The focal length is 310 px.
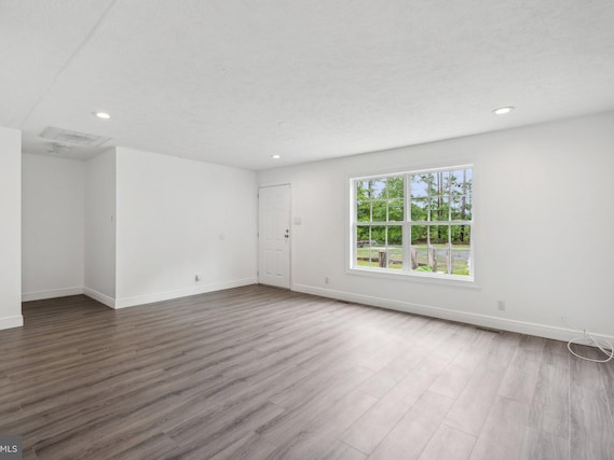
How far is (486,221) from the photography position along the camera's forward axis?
4113 millimetres

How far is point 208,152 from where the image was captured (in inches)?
199

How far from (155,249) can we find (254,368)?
10.7 feet

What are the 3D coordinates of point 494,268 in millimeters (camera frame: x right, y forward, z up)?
(2342, 4052, -487)

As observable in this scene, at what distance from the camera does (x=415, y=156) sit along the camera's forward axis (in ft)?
15.3

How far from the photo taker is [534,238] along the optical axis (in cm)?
379

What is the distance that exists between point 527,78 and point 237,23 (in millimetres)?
2305

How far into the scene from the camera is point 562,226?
363 centimetres

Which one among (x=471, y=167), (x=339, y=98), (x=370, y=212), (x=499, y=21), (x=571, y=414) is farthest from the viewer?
(x=370, y=212)

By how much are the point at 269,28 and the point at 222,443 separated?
2496mm

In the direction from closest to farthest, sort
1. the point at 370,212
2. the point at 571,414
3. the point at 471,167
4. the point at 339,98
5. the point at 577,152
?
1. the point at 571,414
2. the point at 339,98
3. the point at 577,152
4. the point at 471,167
5. the point at 370,212

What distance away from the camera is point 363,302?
521cm

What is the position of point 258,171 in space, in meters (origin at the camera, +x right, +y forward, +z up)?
(-1.08, 6.82, 1.27)

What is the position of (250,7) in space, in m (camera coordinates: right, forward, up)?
(-0.31, 1.70, 1.22)

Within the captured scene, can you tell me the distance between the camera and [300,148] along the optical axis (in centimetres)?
479

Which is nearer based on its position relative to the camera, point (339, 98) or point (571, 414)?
point (571, 414)

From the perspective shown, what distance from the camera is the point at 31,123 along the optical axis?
3531 millimetres

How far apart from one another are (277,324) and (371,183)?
9.15 feet

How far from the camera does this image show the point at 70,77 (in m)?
2.44

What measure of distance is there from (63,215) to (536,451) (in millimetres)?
6959

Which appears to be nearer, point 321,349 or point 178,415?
point 178,415

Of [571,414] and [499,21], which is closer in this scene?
[499,21]

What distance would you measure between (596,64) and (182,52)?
9.79ft
